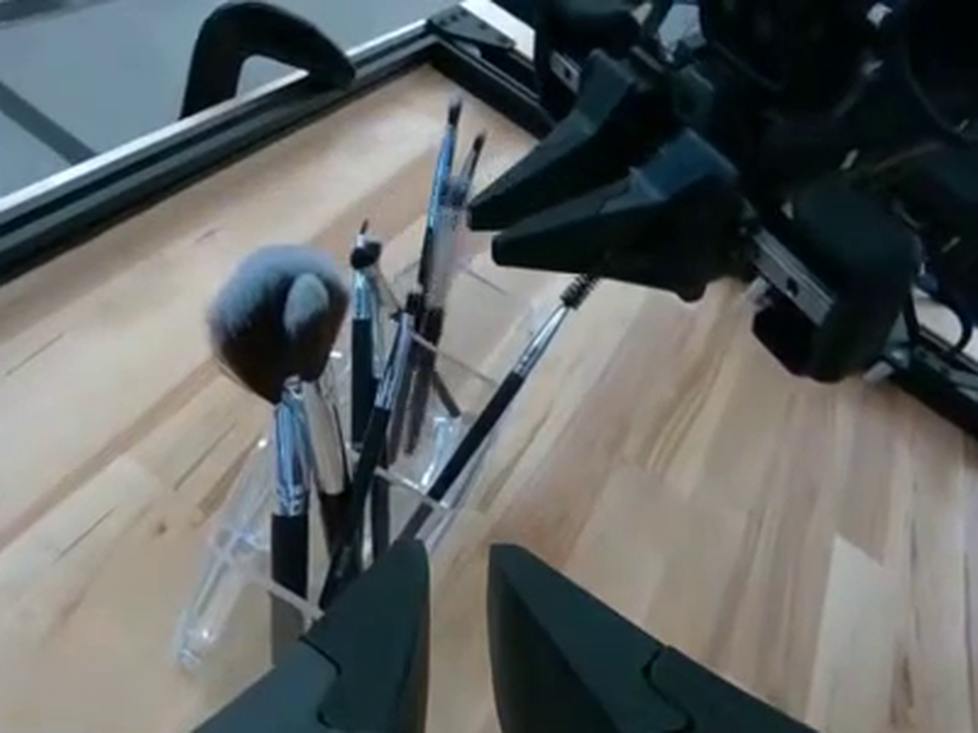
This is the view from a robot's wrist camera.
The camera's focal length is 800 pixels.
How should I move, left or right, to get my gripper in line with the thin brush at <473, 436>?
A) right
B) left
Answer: A
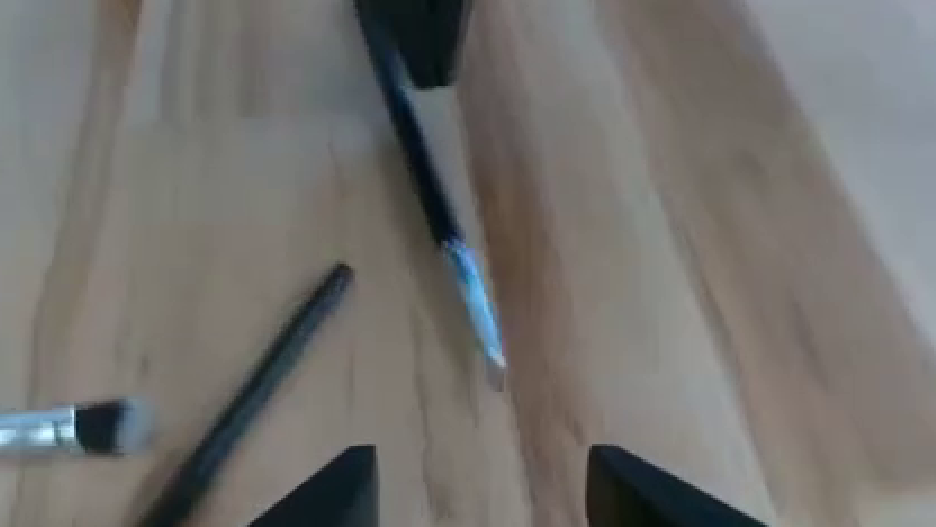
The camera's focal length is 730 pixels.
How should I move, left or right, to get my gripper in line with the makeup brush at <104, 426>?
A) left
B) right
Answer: A
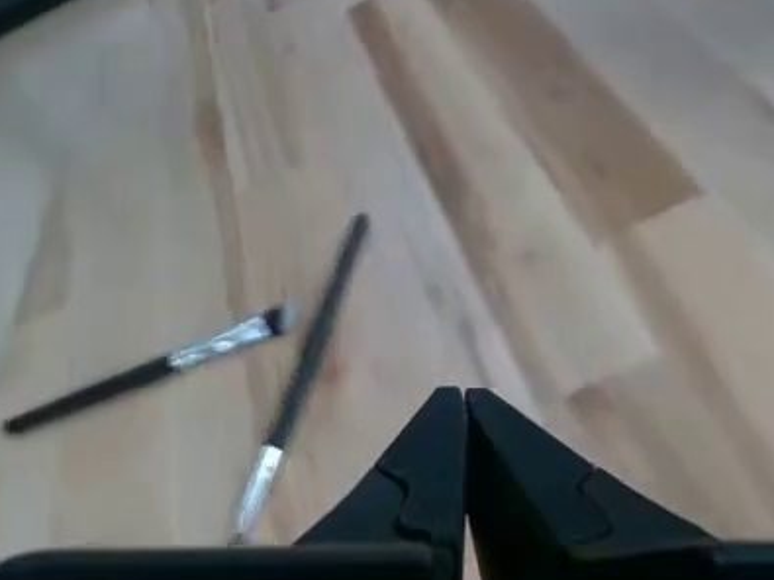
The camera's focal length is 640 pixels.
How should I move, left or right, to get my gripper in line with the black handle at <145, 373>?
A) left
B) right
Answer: A
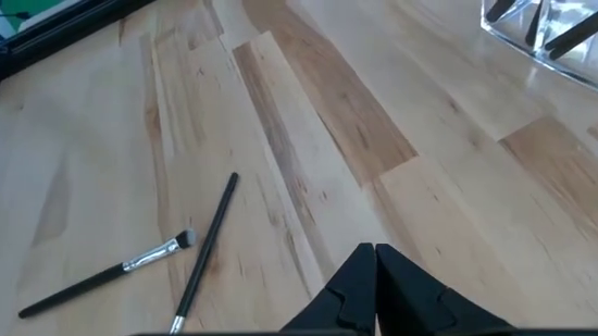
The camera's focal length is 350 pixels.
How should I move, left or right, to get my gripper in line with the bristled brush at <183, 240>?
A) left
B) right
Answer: A
